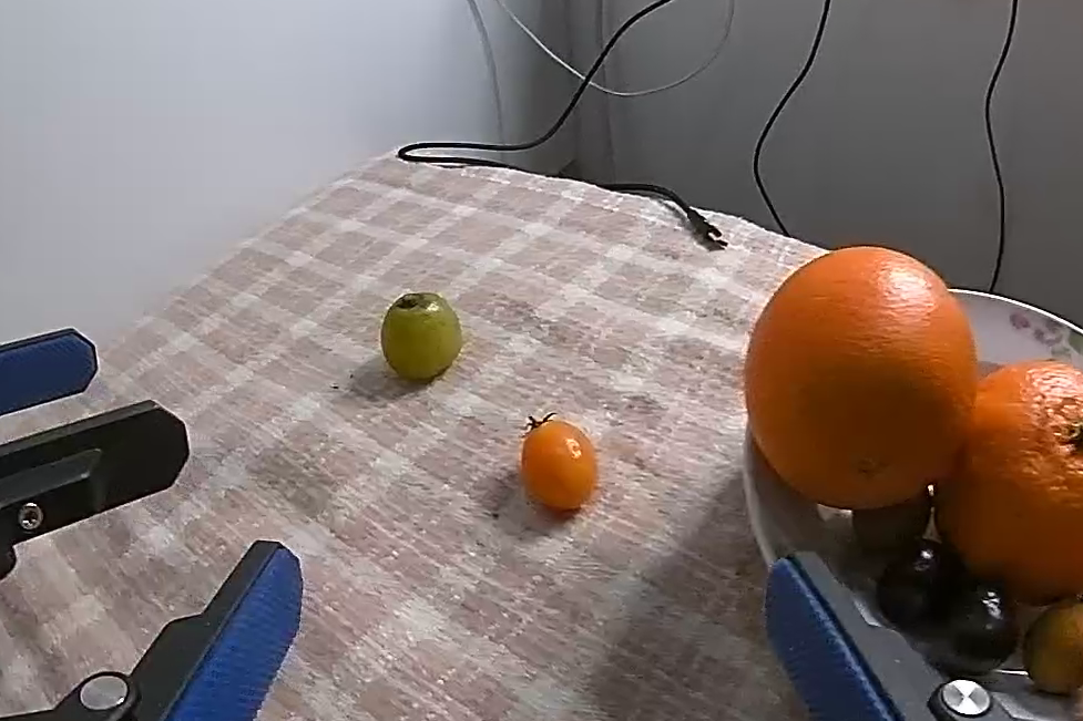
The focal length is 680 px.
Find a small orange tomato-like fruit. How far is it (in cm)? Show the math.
Position in the image: (559, 463)
Edge pixels: (538, 505), (578, 425)
Apparent span = √((578 - 538)² + (505 - 425)²) = 89 px
Real span ≈ 2.9 cm
Distance = focal length × real span / apparent span = 680 × 2.9 / 89 = 22.2 cm
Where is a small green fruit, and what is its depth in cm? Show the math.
Position in the image: (420, 335)
Edge pixels: (422, 292), (422, 382)
Apparent span = 382 - 292 = 90 px
Real span ≈ 3.6 cm
Distance = focal length × real span / apparent span = 680 × 3.6 / 90 = 27.2 cm
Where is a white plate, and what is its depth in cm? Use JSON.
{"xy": [1066, 337], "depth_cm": 20.5}
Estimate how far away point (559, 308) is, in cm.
29.9
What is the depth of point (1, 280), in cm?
27.7
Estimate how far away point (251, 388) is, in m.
0.28
